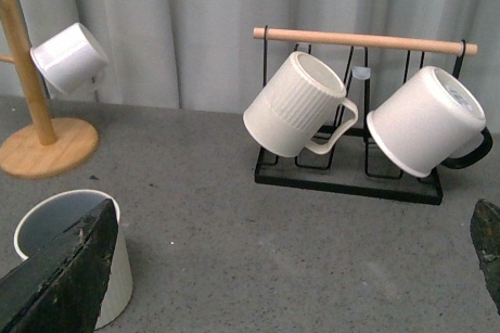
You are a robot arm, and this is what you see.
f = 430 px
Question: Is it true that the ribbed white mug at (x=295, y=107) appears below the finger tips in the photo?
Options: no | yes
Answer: no

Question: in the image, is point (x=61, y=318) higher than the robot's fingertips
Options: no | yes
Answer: no

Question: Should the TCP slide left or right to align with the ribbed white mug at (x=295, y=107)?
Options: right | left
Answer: right

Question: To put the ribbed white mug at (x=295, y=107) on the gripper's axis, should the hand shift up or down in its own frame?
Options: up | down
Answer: down

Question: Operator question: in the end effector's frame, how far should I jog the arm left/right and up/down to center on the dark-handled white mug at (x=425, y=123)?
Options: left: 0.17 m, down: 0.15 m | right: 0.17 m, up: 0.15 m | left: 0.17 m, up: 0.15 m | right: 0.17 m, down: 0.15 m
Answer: right: 0.17 m, down: 0.15 m

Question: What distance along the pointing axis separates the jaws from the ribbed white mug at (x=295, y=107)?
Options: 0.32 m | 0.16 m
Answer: 0.32 m

